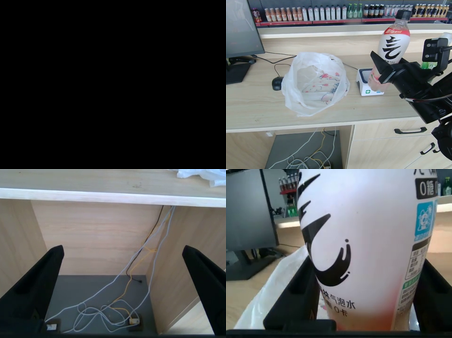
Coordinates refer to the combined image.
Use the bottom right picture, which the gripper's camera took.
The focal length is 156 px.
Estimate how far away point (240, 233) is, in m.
0.62
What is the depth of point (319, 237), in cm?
6.7
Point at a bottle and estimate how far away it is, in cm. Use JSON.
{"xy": [367, 244], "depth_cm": 6.2}
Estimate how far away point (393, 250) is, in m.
0.06
